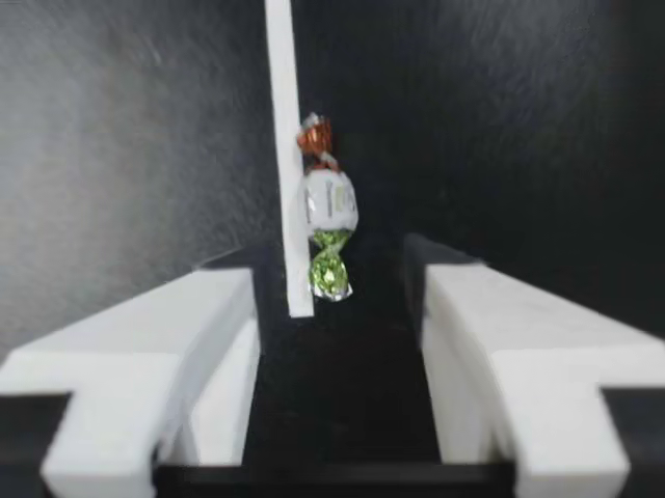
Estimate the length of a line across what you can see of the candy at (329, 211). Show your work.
Real size ≈ 6.6 cm
Endpoints: (321, 117), (338, 300)
Size in the image = √((338 − 321)² + (300 − 117)²) = 184 px
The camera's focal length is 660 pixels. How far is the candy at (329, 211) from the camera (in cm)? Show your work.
Depth = focal length × real size ÷ size in the image = 660 × 6.6 ÷ 184 = 23.7 cm
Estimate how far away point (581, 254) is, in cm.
23.6
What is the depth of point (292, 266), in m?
0.239
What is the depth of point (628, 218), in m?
0.236
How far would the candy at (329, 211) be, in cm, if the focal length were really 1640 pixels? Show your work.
Depth = focal length × real size ÷ size in the image = 1640 × 6.6 ÷ 184 = 58.8 cm
